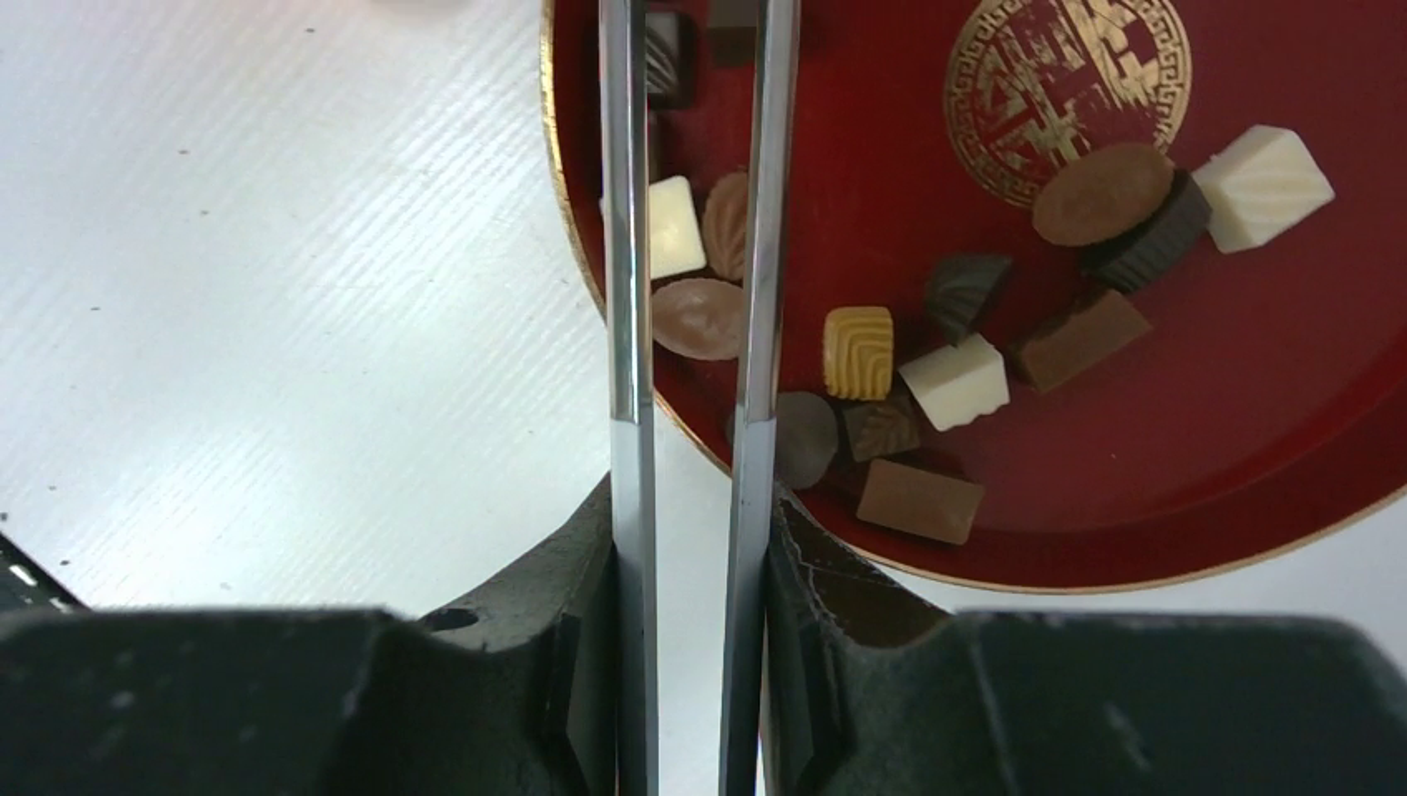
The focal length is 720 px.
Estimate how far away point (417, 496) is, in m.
0.263
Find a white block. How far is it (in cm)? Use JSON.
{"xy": [1263, 181], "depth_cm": 19.7}
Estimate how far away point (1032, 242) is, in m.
0.220
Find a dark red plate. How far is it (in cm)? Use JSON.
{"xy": [1213, 448], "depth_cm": 23.1}
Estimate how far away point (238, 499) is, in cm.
26.9
